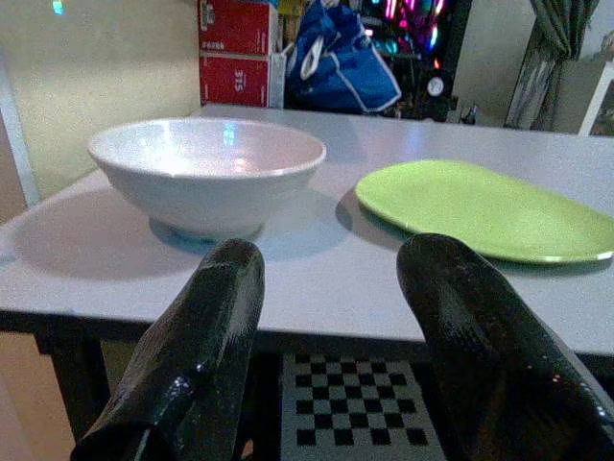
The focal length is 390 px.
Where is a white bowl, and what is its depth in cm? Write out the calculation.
Location: (218, 197)
Edges: (106, 173), (306, 184)
Apparent size = √((306 - 106)² + (184 - 173)²) = 200 px
Physical size ≈ 12.1 cm
Distance from the camera = focal length × physical size / apparent size = 390 × 12.1 / 200 = 23.6 cm
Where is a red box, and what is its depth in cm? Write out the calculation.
Location: (233, 26)
Edges: (198, 24), (277, 29)
Apparent size = √((277 - 198)² + (29 - 24)²) = 79 px
Physical size ≈ 17.0 cm
Distance from the camera = focal length × physical size / apparent size = 390 × 17.0 / 79 = 83.9 cm
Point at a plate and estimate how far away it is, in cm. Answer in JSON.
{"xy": [427, 196], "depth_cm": 40.3}
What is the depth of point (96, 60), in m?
0.463
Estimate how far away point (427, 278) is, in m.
0.085
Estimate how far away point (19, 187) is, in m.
0.357
